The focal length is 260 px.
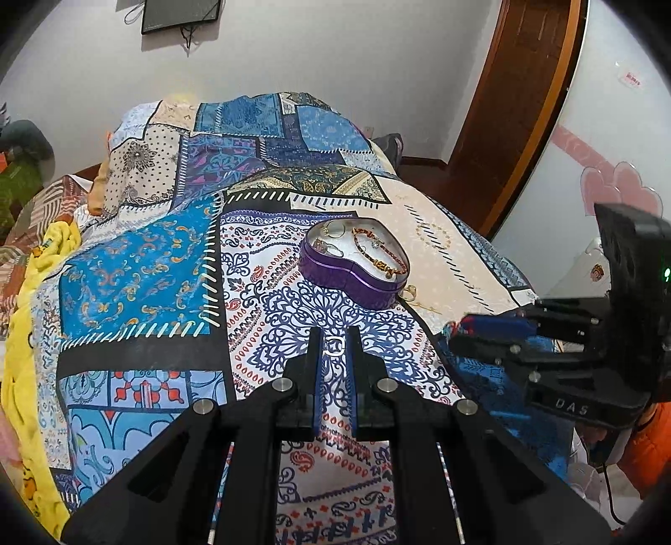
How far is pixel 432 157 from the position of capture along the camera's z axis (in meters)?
2.06

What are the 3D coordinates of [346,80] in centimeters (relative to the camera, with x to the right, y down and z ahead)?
(6.2, -117.6, 127.9)

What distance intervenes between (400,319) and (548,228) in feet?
3.62

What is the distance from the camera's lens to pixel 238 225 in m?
0.25

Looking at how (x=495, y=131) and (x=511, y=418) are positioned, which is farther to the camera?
(x=495, y=131)

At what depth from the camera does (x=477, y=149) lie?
5.521ft

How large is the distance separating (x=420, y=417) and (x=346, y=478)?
101mm

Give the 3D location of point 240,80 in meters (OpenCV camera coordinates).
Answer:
(-0.518, -1.033, 1.049)

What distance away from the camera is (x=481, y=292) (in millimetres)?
276

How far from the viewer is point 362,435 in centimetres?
6.7

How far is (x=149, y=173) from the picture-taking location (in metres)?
0.42

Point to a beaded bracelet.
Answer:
(380, 256)

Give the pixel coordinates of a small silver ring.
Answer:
[334, 346]

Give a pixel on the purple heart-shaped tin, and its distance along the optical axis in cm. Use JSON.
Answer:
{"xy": [352, 281], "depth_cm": 22.1}

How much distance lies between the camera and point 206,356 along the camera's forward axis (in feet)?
0.54

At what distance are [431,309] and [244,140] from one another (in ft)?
1.91

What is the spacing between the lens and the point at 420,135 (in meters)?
1.82

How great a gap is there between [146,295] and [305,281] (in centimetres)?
15.3

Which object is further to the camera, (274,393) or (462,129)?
(462,129)

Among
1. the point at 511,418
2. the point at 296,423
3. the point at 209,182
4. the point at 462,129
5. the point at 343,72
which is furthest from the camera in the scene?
the point at 462,129
